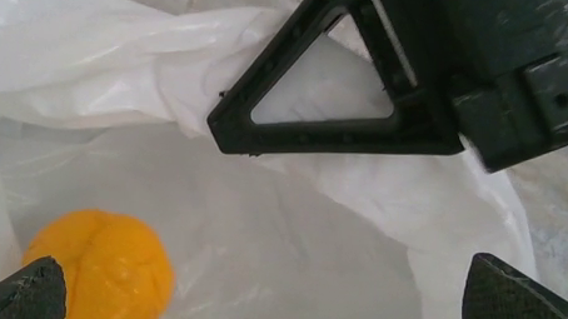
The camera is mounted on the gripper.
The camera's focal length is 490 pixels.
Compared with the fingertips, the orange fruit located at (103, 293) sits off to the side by 6.7 cm to the left.
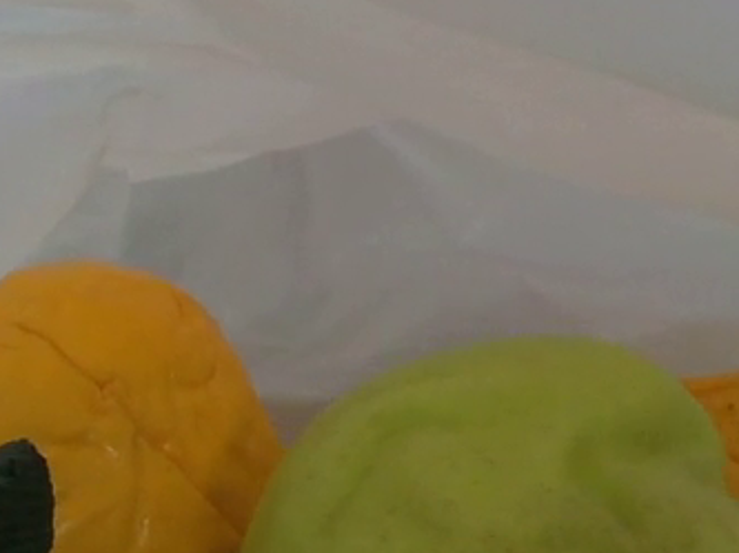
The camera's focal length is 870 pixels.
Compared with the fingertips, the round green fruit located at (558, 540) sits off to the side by 1.4 cm to the right.
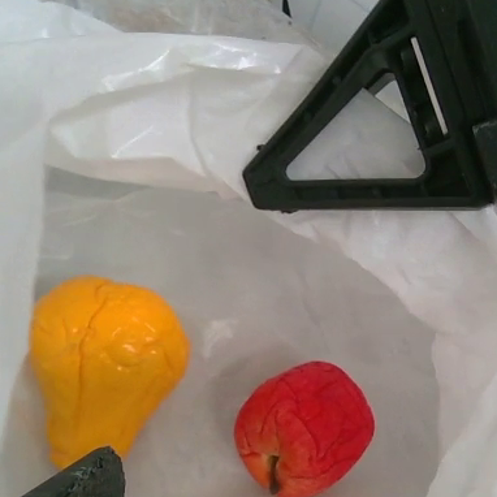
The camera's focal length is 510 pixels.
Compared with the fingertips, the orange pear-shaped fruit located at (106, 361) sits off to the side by 8.7 cm to the left.
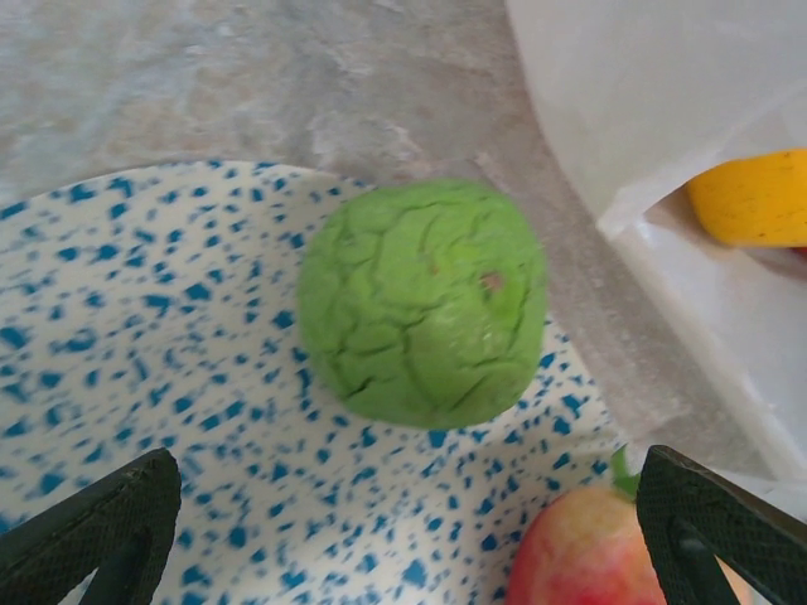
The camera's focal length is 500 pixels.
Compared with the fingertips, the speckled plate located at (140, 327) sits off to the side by 8.2 cm to the left.
